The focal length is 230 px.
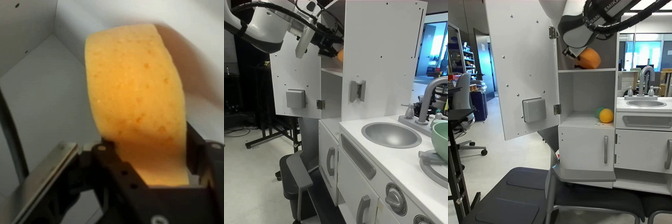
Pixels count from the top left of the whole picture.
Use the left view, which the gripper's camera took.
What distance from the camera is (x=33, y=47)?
1.061 ft

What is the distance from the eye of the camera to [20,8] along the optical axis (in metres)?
0.211

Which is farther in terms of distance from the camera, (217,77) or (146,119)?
(217,77)

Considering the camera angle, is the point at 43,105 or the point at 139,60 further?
the point at 43,105

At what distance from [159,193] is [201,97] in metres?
0.140

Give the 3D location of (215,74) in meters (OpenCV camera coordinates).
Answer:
(0.077, -0.028, 0.173)

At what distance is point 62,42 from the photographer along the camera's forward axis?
1.136ft

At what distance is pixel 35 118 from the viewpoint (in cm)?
32.7

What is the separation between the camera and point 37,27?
0.277 metres

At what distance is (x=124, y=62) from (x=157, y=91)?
27mm

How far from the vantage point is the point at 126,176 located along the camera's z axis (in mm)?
93

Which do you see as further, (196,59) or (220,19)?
(196,59)

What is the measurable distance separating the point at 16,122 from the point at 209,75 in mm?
256

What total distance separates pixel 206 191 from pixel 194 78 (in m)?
0.121

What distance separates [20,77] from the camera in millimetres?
323

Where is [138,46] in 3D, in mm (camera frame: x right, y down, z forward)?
(17, -42, 145)

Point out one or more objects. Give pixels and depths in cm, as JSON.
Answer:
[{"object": "sponge", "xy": [136, 80], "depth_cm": 13.5}]

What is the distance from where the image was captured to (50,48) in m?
0.341
